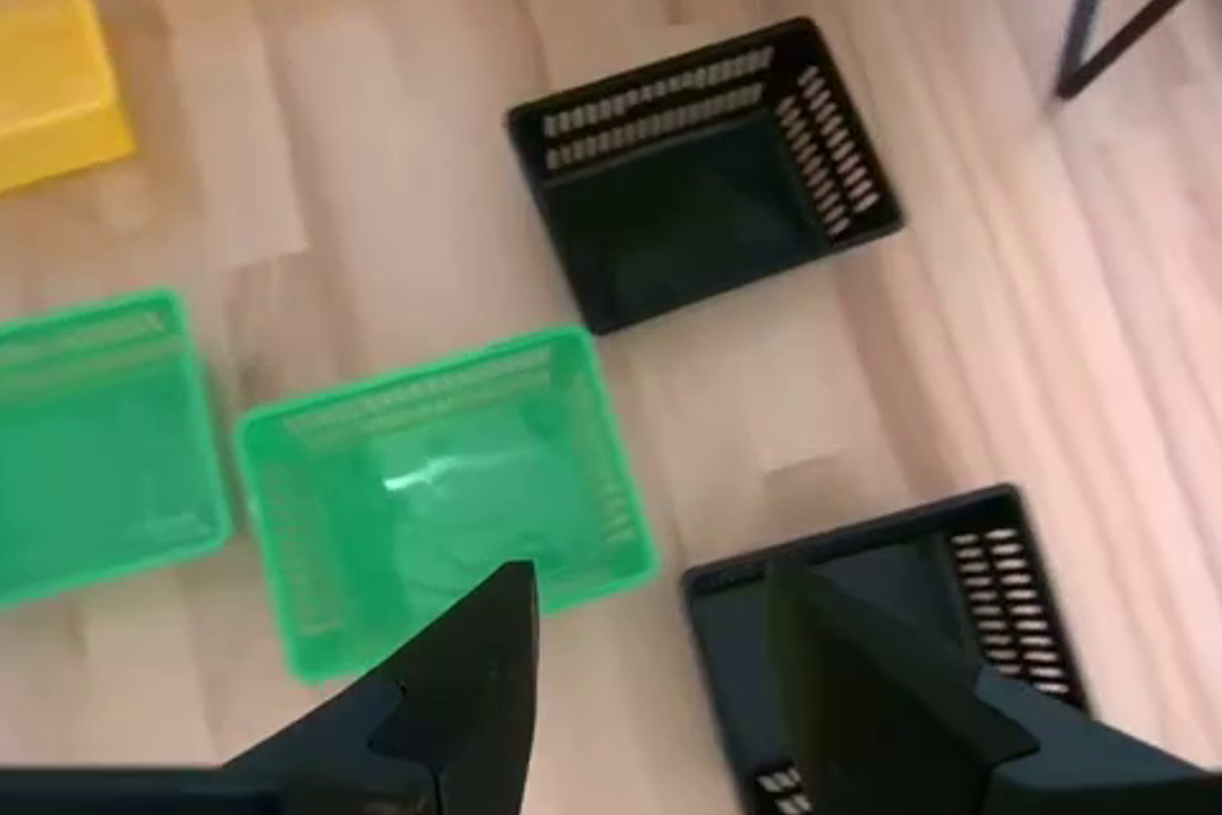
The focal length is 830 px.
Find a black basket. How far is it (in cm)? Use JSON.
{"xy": [701, 164], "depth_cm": 42.6}
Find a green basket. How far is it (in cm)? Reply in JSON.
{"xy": [8, 443], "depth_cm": 37.9}
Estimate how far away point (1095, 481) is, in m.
0.413
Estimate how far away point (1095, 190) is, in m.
0.438
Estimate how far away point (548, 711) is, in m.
0.378
